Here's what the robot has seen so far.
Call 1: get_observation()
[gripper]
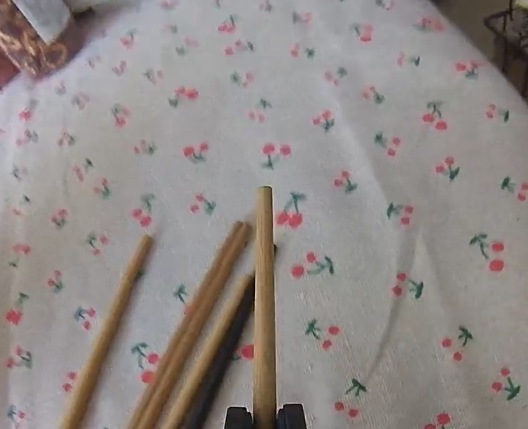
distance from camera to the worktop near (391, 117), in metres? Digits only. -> 0.227
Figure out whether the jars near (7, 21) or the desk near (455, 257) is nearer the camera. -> desk
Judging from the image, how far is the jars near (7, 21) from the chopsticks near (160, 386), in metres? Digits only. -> 0.266
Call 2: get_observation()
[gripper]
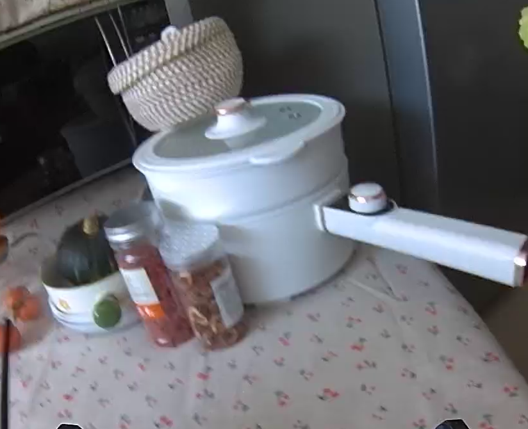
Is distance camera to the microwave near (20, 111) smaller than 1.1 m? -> Yes
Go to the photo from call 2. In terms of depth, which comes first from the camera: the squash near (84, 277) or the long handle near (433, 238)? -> long handle
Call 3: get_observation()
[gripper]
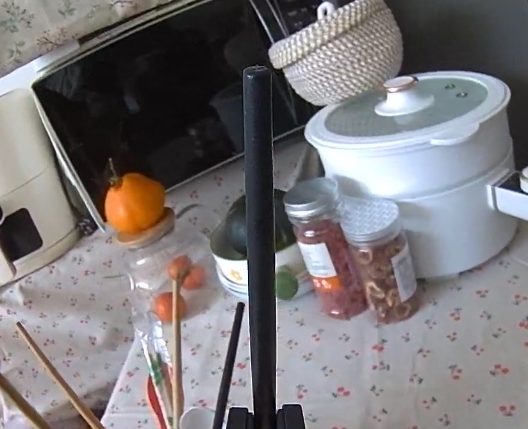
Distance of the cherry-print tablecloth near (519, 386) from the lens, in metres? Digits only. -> 0.349
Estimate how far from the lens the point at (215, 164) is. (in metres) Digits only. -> 0.735
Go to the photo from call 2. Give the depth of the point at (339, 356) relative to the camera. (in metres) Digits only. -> 0.428
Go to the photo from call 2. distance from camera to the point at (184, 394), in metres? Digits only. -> 0.422
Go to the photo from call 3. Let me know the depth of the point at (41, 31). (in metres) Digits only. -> 0.545
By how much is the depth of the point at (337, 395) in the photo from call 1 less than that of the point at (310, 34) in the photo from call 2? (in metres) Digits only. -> 0.566
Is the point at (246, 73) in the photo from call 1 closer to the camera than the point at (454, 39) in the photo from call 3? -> Yes
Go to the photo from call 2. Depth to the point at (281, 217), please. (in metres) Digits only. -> 0.463
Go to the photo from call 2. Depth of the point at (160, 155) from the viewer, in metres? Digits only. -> 0.497
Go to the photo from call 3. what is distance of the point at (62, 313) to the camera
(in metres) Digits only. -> 0.736
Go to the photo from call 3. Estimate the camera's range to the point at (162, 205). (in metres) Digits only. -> 0.593
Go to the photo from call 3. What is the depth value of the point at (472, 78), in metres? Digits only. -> 0.525
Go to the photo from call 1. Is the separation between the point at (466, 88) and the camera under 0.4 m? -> Yes
